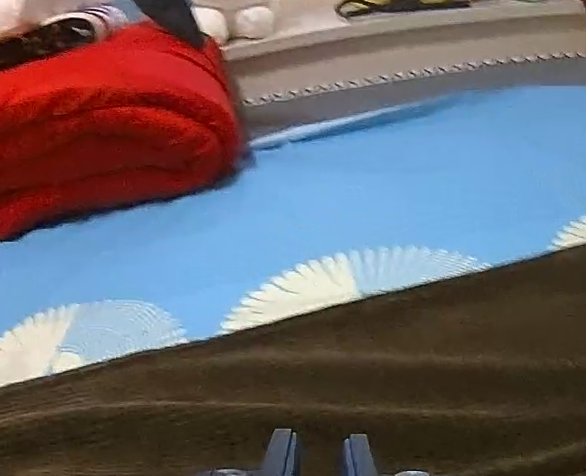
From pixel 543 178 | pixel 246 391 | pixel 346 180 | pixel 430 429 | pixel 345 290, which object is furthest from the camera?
pixel 346 180

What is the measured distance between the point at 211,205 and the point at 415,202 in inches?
11.71

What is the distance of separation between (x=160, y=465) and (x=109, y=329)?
24.9 centimetres

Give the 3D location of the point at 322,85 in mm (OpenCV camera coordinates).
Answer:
(64, -353, 1409)

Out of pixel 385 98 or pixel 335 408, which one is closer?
pixel 335 408

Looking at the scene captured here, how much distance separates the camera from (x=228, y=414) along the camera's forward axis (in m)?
0.41

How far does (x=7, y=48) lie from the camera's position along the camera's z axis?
0.94 metres

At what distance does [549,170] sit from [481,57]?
70.4cm

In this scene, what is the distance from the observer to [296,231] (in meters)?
0.75

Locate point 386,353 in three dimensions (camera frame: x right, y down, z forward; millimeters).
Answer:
(69, 86, 454)

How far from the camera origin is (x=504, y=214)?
670mm

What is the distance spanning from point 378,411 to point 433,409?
3.9 centimetres

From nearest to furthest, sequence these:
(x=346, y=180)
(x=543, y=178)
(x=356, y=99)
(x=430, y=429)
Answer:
1. (x=430, y=429)
2. (x=543, y=178)
3. (x=346, y=180)
4. (x=356, y=99)

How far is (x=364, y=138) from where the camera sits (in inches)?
40.55

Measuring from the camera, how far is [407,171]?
85.2 cm

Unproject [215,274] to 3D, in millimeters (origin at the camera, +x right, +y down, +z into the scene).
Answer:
(-86, 39, 681)

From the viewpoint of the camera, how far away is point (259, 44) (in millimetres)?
1377

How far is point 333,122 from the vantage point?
1091 millimetres

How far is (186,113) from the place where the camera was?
2.945ft

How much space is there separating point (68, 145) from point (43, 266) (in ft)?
0.62

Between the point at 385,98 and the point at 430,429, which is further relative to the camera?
the point at 385,98

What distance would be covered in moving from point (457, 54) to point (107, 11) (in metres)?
0.79
